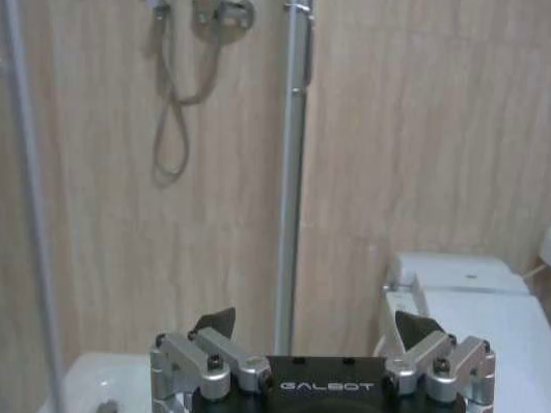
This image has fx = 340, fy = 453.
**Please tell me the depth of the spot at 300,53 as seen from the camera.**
~0.85 m

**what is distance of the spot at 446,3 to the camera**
~1.21 m

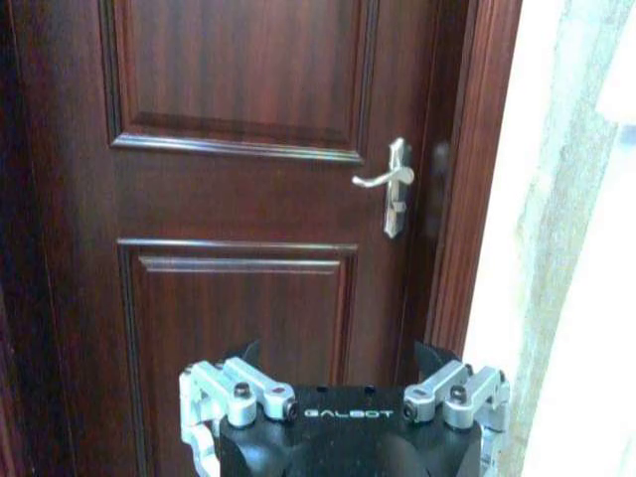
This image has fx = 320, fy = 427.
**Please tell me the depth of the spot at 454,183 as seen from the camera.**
~0.57 m

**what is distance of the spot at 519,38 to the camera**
~0.55 m

